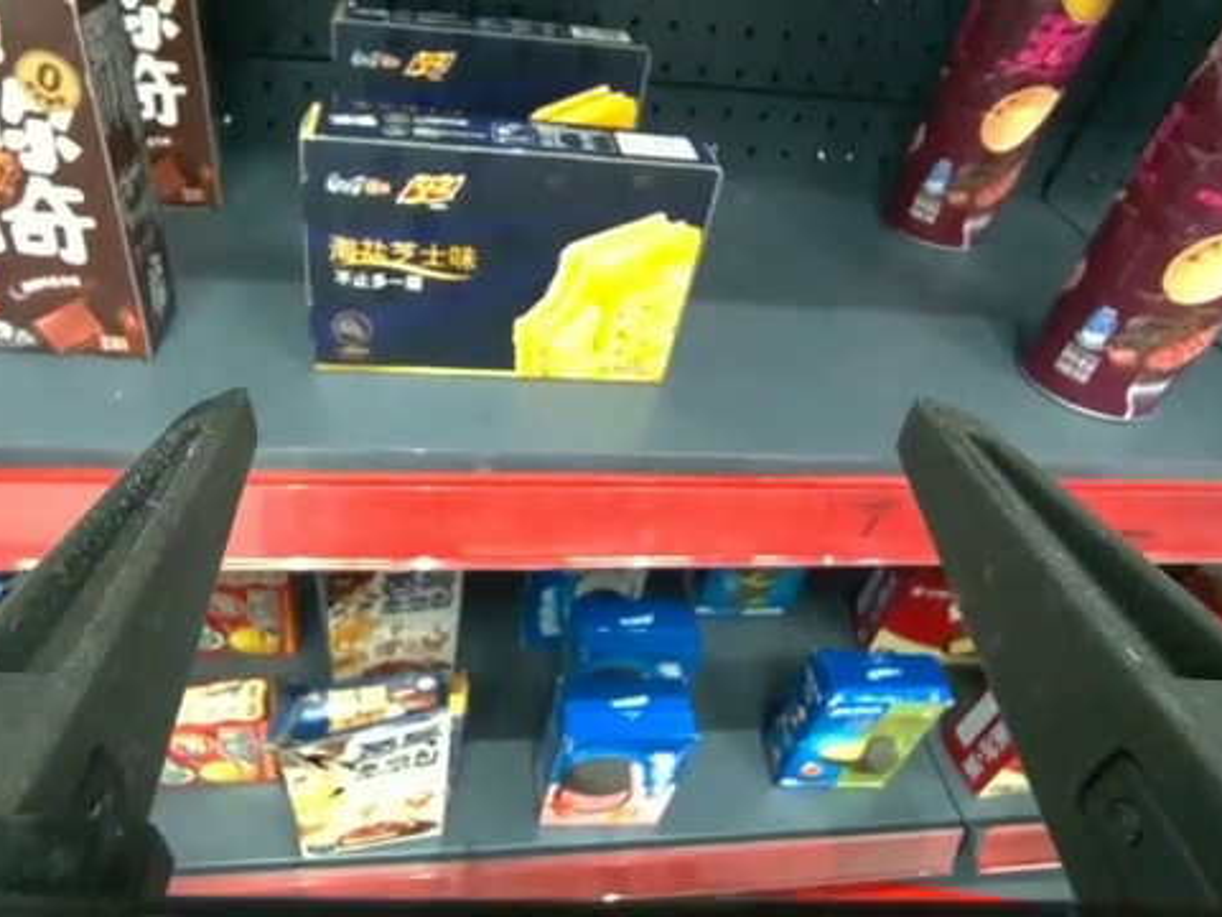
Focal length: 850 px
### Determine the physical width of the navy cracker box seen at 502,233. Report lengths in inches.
4.2 inches

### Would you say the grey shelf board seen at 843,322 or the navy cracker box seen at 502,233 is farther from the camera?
the grey shelf board

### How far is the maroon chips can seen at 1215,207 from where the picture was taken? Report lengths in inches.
14.0 inches

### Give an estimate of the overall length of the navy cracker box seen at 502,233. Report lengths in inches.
6.3 inches

